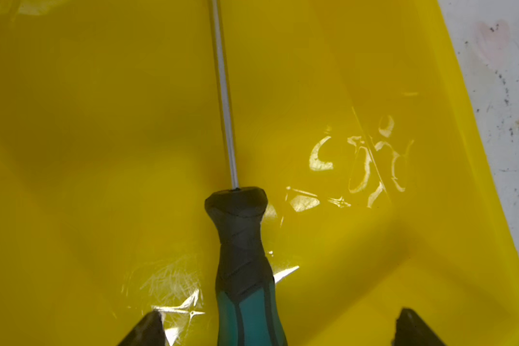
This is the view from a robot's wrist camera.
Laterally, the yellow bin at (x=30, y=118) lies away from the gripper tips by 10 cm to the left.
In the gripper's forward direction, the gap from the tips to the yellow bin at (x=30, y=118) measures 7 cm.
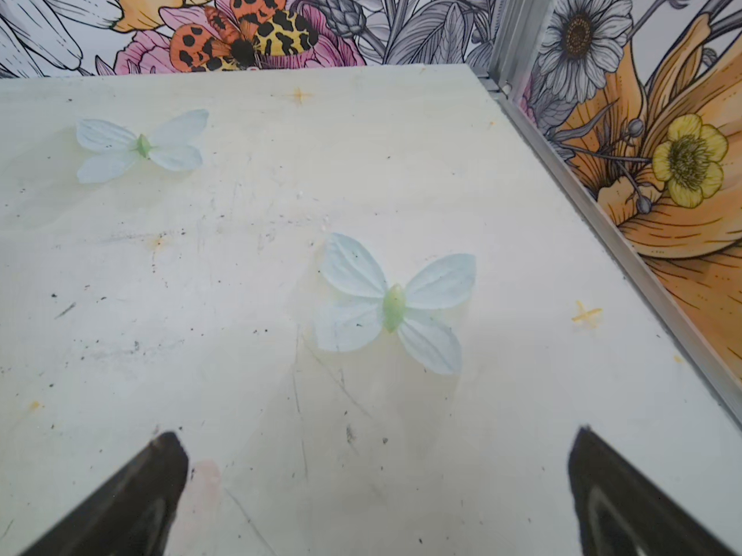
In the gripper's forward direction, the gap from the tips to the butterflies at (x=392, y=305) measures 14 cm.
